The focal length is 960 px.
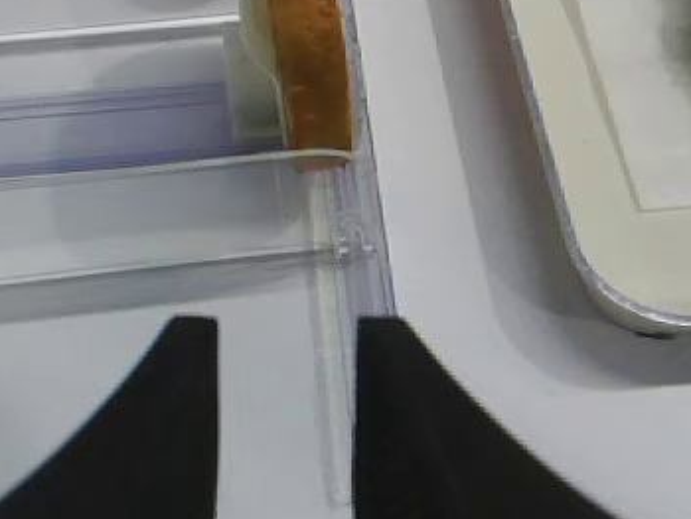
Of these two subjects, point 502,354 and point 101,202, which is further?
point 101,202

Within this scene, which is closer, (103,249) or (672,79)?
(103,249)

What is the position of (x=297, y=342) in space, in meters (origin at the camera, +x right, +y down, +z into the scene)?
(-0.015, 0.026, 0.308)

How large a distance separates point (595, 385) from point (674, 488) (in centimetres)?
3.4

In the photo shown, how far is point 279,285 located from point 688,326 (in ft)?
0.406

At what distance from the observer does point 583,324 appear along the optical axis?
0.311m

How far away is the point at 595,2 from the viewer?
1.223 ft

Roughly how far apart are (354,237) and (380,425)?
0.744 ft

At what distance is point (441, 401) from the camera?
97mm

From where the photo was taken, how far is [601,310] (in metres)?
0.313

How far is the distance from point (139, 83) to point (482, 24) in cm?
13.5

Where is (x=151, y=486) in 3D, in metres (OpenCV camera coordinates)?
(-0.016, 0.018, 0.079)

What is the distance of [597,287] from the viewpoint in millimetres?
298

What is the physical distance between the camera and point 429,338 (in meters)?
0.309

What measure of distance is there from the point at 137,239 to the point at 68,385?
54 mm

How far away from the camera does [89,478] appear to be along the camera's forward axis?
0.080 m

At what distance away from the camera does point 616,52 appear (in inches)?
14.19

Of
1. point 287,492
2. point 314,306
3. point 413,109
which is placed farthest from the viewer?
point 413,109

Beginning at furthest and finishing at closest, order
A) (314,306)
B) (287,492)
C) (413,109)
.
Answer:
(413,109) → (314,306) → (287,492)

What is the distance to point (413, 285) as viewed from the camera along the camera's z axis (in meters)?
0.318

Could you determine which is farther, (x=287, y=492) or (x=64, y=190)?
(x=64, y=190)

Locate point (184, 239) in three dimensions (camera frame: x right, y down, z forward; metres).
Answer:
(-0.055, -0.007, 0.326)

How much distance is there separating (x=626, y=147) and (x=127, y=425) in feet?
0.926
